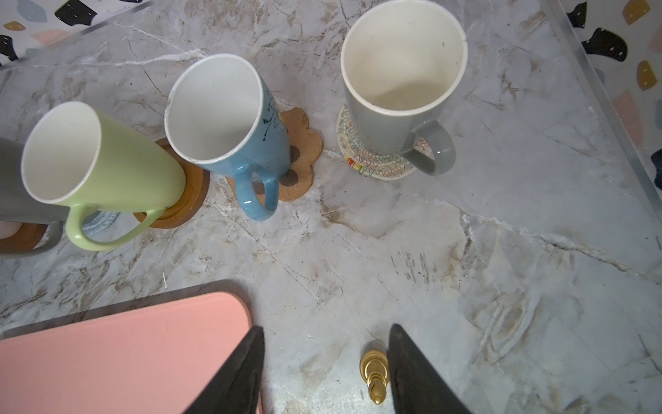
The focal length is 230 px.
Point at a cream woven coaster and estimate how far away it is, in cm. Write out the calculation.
Position in the image: (372, 166)
Endpoints: (336, 124), (396, 179)
Apparent size = √((396 - 336)² + (179 - 124)²) = 81 px
Real size ≈ 8.7 cm
Distance = focal length · real size / apparent size = 230 · 8.7 / 81 = 24.7 cm
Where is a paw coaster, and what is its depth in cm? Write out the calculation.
Position in the image: (302, 154)
Endpoints: (300, 197), (302, 109)
Apparent size = √((302 - 300)² + (197 - 109)²) = 88 px
Real size ≈ 9.8 cm
Distance = focal length · real size / apparent size = 230 · 9.8 / 88 = 25.6 cm
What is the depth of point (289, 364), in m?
0.24
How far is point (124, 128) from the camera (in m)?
0.21
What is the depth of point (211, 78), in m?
0.19
